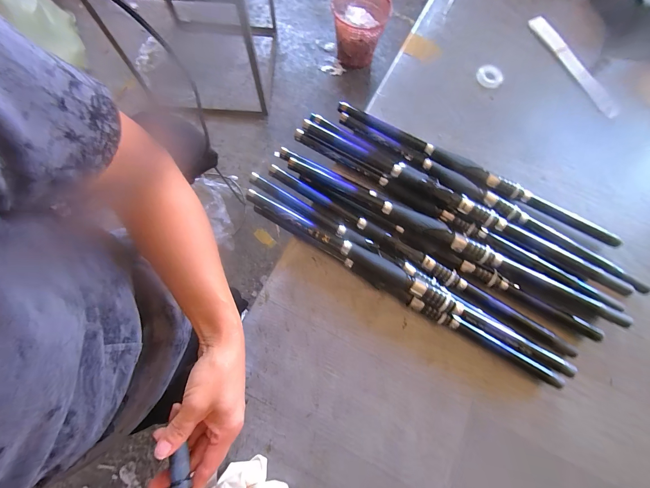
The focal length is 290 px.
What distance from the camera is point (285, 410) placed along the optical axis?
0.402 meters

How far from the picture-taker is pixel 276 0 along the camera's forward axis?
63.25 inches

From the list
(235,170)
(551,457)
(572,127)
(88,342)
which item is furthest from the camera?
(235,170)

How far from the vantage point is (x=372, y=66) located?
1546 millimetres

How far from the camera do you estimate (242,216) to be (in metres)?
1.301

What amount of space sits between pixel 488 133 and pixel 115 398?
67.1 cm

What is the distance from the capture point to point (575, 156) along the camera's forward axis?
0.528 metres

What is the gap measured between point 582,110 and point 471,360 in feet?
1.768

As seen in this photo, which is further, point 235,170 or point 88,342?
point 235,170

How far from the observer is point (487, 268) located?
0.439 m

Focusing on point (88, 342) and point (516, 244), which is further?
point (516, 244)

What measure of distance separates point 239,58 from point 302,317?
1527 mm

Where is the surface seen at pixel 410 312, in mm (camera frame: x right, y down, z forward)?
(132, 106, 442)

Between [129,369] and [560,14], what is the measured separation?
1013 millimetres

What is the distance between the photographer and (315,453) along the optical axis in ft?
1.278

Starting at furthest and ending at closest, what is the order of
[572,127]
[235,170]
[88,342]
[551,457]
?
[235,170], [572,127], [551,457], [88,342]

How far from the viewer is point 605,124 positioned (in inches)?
21.87

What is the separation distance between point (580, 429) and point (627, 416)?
75 mm

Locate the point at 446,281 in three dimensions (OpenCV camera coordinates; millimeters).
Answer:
(185, 58, 437)

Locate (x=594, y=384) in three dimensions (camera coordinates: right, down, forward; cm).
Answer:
(39.9, 20.8, 42.4)

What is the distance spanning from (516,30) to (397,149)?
1.323ft

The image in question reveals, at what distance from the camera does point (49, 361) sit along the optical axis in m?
0.168
